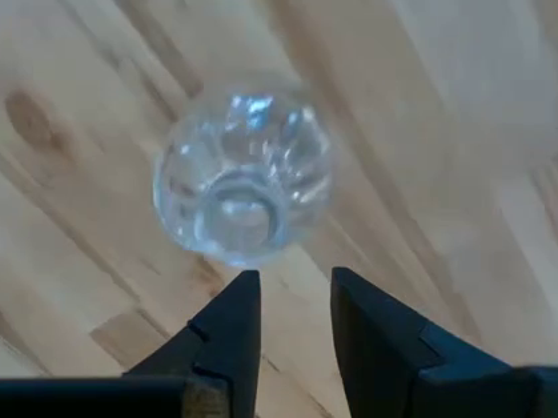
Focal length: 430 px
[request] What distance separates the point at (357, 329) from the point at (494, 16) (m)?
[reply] Close to 0.151 metres.
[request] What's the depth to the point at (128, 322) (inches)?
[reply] It's roughly 9.3 inches from the lens.
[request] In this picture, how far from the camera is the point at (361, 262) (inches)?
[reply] 8.7 inches from the camera.
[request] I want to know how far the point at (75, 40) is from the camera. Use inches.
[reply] Its depth is about 6.9 inches.
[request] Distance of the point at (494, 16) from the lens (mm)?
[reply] Its depth is about 175 millimetres.
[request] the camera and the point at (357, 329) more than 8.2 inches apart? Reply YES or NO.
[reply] NO
